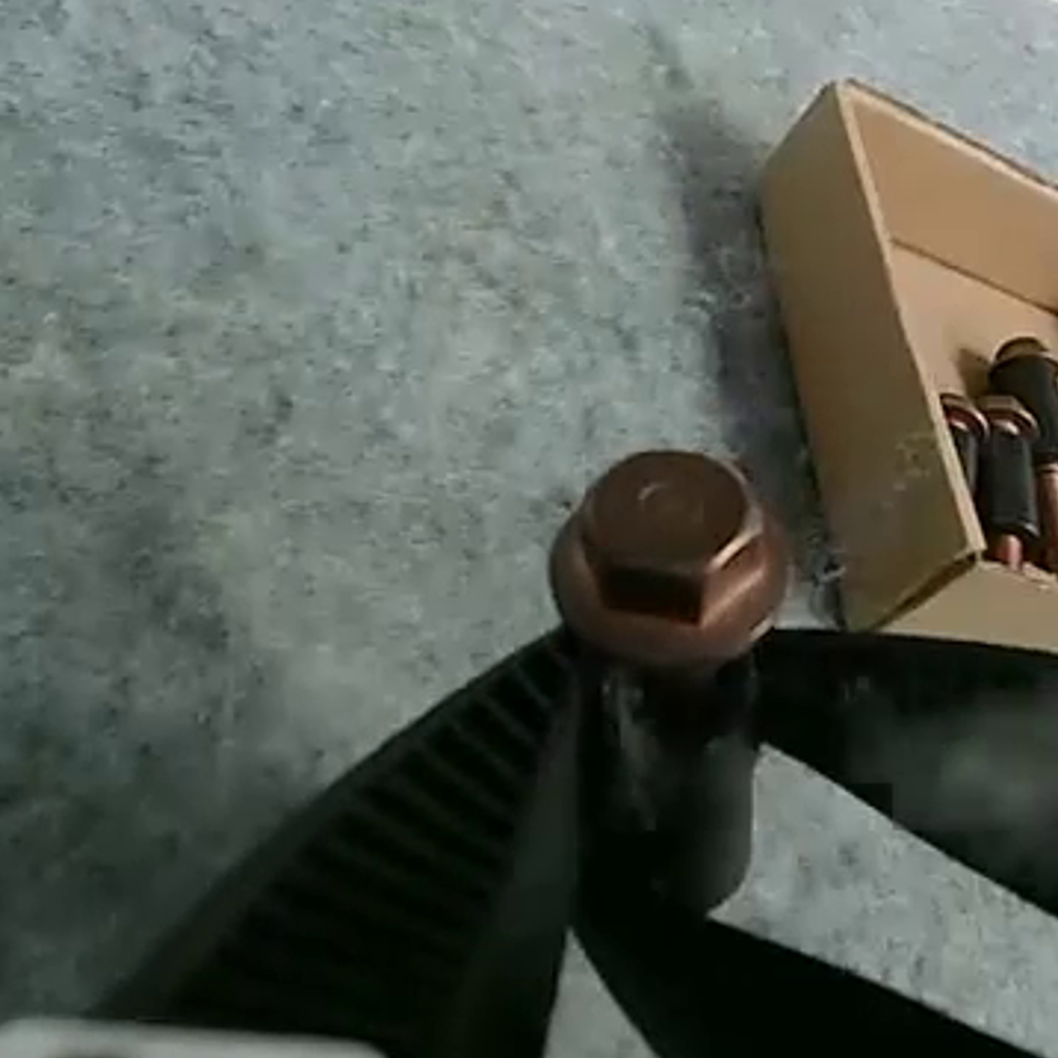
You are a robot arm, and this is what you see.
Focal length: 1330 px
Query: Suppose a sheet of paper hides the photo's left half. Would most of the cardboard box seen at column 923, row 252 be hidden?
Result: no
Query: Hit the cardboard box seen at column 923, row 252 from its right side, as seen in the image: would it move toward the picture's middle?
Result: yes
